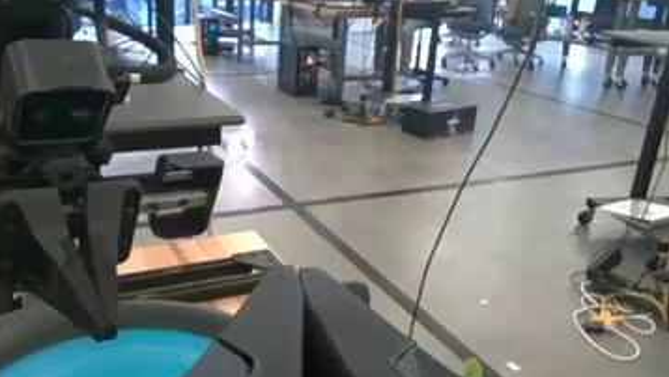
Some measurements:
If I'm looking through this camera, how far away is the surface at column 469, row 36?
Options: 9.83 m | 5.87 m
5.87 m
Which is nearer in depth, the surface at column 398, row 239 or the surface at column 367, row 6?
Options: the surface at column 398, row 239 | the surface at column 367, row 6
the surface at column 398, row 239
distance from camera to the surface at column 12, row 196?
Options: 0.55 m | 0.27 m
0.27 m
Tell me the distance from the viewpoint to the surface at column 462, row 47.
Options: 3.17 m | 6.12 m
6.12 m
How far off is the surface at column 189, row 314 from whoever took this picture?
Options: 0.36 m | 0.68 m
0.36 m
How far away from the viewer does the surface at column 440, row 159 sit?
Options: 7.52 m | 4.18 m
4.18 m
